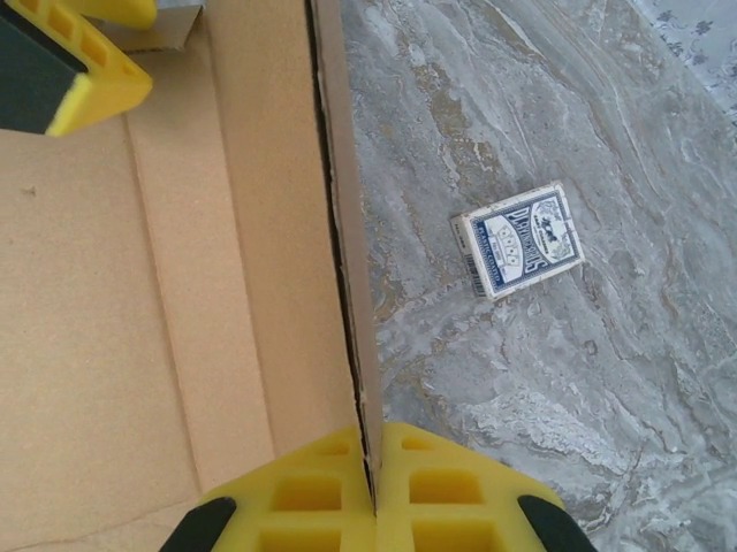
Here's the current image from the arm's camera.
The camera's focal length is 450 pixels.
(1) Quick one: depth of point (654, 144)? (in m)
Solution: 0.395 metres
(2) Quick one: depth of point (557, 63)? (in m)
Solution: 0.369 metres
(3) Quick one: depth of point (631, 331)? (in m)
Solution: 0.377 metres
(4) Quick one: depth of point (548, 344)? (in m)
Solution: 0.353 metres
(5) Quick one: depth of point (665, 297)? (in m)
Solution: 0.389 metres
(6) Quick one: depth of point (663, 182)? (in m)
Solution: 0.395 metres
